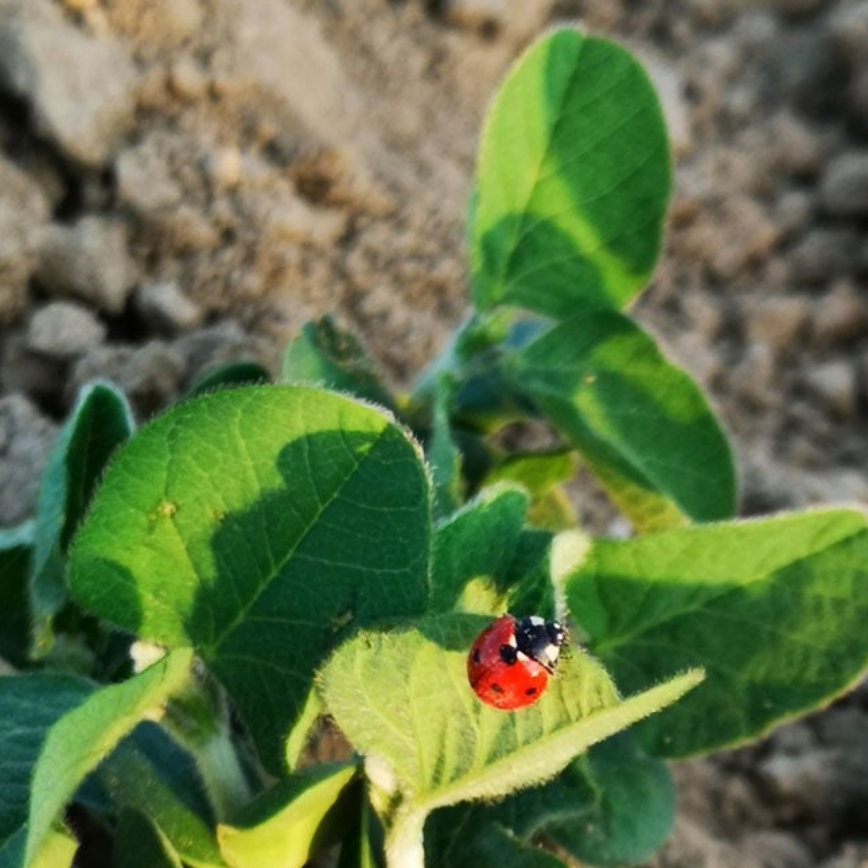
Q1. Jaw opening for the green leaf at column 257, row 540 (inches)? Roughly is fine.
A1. 1

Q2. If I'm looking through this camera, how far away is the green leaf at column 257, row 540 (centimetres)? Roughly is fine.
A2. 16

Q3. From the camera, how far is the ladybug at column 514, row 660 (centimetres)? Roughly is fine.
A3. 15

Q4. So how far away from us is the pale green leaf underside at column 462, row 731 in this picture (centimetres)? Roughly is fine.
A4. 16

